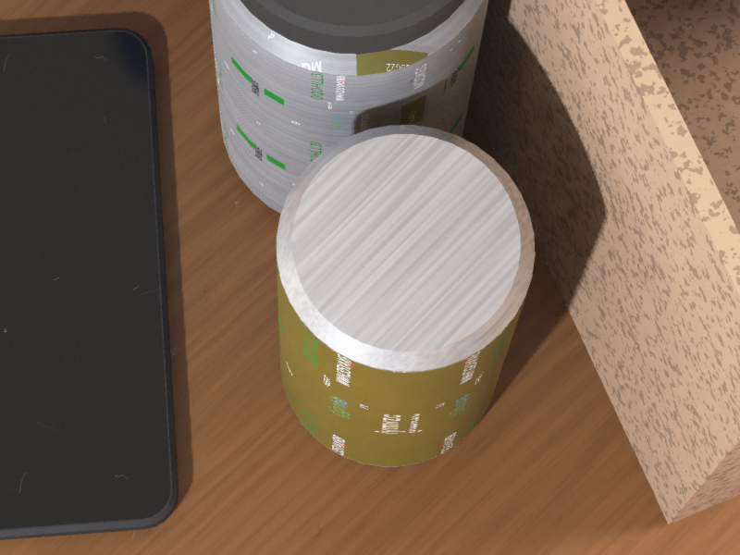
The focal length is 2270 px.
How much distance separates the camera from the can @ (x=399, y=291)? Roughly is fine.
57 centimeters

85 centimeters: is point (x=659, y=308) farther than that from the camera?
no

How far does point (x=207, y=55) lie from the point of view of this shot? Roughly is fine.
72 centimeters

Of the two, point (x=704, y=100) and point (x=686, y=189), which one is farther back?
point (x=704, y=100)

